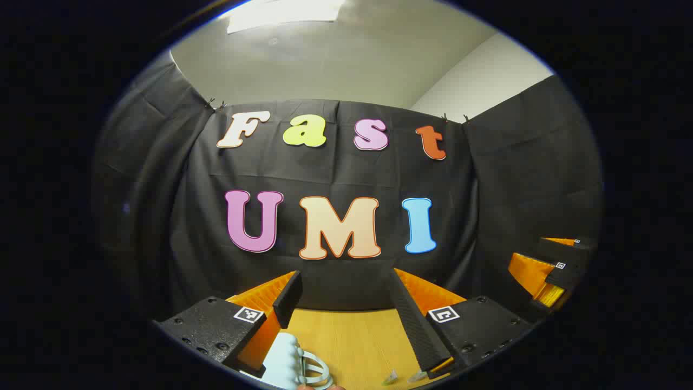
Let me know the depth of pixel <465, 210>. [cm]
71.1 cm
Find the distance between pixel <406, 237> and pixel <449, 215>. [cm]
24.6 cm
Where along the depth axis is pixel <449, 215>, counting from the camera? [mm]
704 mm
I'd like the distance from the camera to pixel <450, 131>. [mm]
837 mm
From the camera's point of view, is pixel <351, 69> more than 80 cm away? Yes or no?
yes
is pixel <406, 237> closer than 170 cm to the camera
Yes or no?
yes
